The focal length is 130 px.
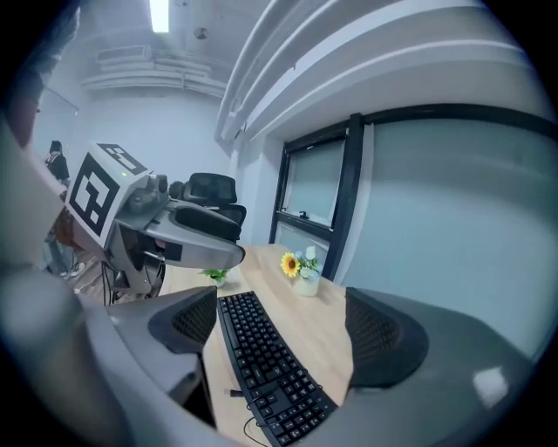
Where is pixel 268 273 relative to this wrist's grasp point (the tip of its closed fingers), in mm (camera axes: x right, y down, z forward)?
(-54, 184, 500)

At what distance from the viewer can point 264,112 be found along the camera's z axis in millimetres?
1142

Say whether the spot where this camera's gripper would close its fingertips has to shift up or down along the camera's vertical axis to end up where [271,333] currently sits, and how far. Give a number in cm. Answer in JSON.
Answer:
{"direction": "down", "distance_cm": 22.6}

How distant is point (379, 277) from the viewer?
0.683 meters

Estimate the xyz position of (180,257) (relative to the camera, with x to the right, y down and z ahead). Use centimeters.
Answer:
(-8.9, 3.0, 9.7)

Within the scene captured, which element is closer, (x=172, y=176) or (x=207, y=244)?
(x=207, y=244)

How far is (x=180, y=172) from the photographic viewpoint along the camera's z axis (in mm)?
1730

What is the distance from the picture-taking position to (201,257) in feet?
0.350

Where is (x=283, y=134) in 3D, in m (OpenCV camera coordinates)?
(0.032, -0.954, 1.249)

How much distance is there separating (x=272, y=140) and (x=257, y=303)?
155.6 centimetres

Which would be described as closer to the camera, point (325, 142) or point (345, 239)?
point (345, 239)

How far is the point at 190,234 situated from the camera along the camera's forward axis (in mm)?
107

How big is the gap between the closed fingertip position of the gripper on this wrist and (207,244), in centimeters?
6.9

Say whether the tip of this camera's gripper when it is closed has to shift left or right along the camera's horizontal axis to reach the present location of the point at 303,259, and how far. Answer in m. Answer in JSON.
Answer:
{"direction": "right", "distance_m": 0.094}

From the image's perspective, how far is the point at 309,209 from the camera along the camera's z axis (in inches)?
49.13

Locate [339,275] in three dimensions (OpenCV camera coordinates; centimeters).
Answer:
(45.2, 39.5, 92.7)

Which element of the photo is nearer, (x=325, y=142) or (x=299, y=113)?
(x=299, y=113)

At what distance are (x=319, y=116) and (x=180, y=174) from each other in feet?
6.928

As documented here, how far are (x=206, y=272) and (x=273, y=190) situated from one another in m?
1.268

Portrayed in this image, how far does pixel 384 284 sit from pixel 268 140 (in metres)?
1.678

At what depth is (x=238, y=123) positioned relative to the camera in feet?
4.426

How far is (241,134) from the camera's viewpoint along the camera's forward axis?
1.688 meters

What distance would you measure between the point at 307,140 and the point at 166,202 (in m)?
1.342

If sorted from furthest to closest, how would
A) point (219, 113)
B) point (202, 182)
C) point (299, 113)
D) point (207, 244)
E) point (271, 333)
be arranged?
1. point (219, 113)
2. point (299, 113)
3. point (202, 182)
4. point (271, 333)
5. point (207, 244)

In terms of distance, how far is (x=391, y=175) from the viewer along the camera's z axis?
0.627m

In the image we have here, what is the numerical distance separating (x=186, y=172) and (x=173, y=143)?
516 mm

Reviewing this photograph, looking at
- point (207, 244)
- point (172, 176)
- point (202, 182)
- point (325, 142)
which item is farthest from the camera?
point (172, 176)
